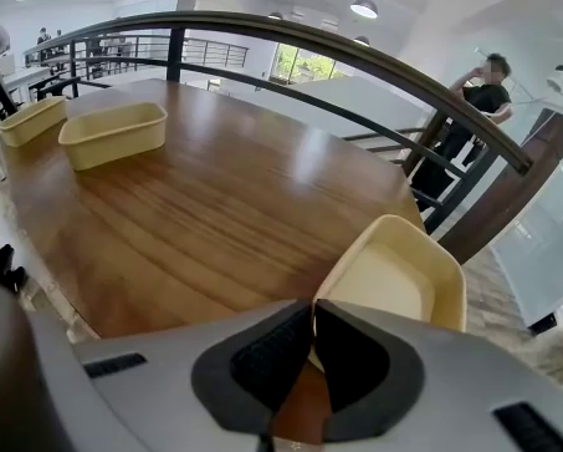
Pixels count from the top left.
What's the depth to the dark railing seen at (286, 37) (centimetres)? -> 46.3 centimetres
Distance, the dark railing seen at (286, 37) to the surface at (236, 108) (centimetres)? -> 32.3 centimetres
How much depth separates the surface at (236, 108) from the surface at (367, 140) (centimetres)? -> 141.2 centimetres
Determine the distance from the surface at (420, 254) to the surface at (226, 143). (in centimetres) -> 36.1 centimetres
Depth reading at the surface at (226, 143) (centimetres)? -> 33.2 centimetres
